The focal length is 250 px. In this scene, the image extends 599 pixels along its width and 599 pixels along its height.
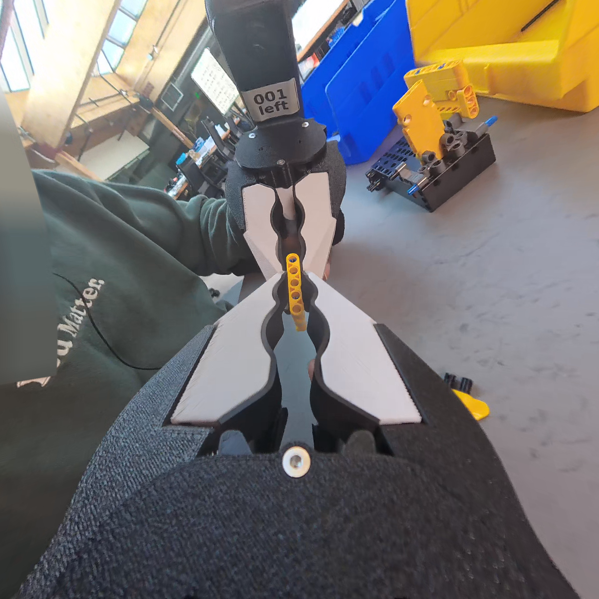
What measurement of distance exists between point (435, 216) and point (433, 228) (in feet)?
0.047

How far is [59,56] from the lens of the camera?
11.924 feet

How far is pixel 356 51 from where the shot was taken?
280 mm

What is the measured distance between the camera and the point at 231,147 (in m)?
4.103

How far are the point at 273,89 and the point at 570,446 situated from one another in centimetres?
25.1

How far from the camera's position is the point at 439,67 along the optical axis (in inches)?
7.20

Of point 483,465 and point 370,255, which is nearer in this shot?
point 483,465

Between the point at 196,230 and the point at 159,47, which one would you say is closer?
the point at 196,230

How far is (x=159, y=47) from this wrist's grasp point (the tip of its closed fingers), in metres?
7.495

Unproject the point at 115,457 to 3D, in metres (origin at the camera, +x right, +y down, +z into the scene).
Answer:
(-0.041, 0.035, 0.056)

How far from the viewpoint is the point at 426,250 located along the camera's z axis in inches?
7.70

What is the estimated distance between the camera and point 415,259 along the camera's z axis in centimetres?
19.8

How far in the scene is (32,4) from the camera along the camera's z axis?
3.639m

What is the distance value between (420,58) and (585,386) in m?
0.350

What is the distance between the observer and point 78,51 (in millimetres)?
3626

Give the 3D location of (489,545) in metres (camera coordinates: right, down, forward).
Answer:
(0.031, 0.040, 0.041)

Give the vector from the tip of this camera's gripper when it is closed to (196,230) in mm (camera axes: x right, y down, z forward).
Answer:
(-163, -95, 245)

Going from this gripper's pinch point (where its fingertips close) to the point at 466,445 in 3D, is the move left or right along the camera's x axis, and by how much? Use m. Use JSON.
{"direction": "right", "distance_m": 0.039}

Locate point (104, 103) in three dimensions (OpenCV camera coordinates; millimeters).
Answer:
(-3867, -3898, 4997)

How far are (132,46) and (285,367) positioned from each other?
25.025 ft

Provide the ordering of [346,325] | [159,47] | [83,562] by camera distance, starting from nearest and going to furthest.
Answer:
[83,562], [346,325], [159,47]

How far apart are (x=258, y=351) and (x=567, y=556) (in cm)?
12.5

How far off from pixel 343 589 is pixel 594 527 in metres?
0.109

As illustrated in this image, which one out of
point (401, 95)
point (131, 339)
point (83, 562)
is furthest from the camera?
point (401, 95)

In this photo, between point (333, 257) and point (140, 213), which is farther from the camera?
point (140, 213)

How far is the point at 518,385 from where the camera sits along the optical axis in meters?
0.117

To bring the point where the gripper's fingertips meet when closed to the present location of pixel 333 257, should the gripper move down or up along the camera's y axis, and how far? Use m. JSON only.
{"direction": "up", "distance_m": 0.032}
